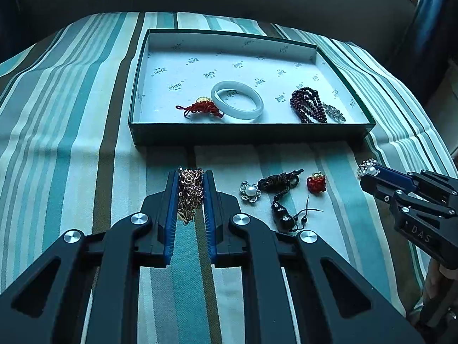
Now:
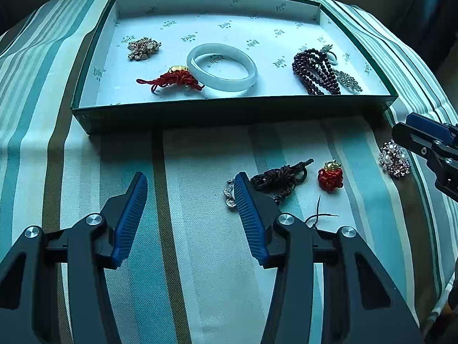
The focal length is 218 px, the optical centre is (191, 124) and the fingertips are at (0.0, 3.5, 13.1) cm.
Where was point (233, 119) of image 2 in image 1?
[245, 139]
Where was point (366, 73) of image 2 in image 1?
[351, 106]
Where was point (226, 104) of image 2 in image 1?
[240, 128]
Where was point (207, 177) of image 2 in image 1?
[227, 179]
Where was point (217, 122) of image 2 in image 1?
[234, 141]
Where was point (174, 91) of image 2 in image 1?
[201, 116]
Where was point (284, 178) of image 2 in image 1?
[282, 182]
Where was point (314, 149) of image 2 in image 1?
[305, 163]
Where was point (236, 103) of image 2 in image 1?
[247, 128]
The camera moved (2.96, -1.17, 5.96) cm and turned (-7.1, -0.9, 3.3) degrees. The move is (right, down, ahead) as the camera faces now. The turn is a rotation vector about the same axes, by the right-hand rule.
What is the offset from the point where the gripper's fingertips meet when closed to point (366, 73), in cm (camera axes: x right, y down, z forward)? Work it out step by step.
Same point in image 1: (351, 106)
Lens distortion: too large to triangulate
Estimated depth: about 21.5 cm
Right of the camera: about 23.4 cm
Down from the camera: about -6.7 cm
Offset = (right, down, depth) - fingertips = (23.4, -6.7, 21.5) - (0.0, 3.5, 13.1) = (23.4, -10.2, 8.4) cm
Between the fingers? no
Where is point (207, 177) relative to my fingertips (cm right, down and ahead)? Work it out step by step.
Same point in image 1: (227, 179)
Lens distortion: small
Corrected for the turn = (227, 179) rotated by (7.1, 0.9, -3.3) degrees = (232, 149)
Parallax in y = 149 - 177 = -28 px
Pixels from centre = 149 - 124 = 25 px
Depth = (focal length * move down - pixels from centre * move ahead) / parallax = (218 * (-1.17) - 25 * 5.96) / (-28) = (-255.06 - 149) / (-28) = -404.06 / (-28) = 14.4 cm
Right of the camera = (x - centre x) * depth / focal length = (207 - 191) * 14.4 / 218 = 1.1 cm
Down from the camera = (y - centre y) * depth / focal length = (177 - 124) * 14.4 / 218 = 3.5 cm
Offset = (right, down, depth) - fingertips = (1.1, 3.5, 14.4) - (0.0, 3.5, 13.1) = (1.1, 0.0, 1.3) cm
Between the fingers? maybe
